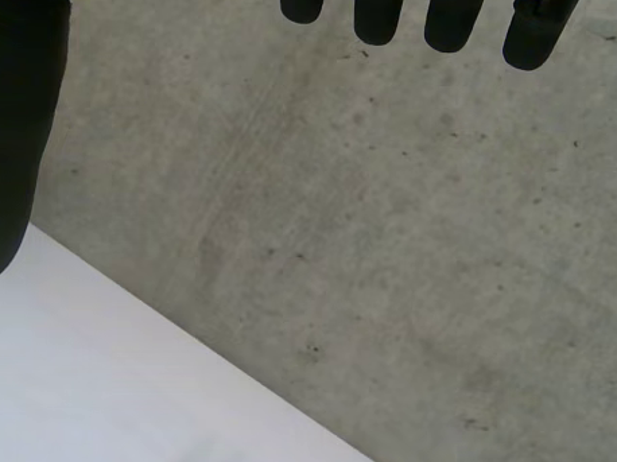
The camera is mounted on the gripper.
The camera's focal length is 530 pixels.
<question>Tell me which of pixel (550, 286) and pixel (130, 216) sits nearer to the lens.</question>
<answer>pixel (550, 286)</answer>
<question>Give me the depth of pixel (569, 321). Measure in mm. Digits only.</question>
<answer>618</answer>
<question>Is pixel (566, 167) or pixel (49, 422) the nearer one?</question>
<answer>pixel (49, 422)</answer>
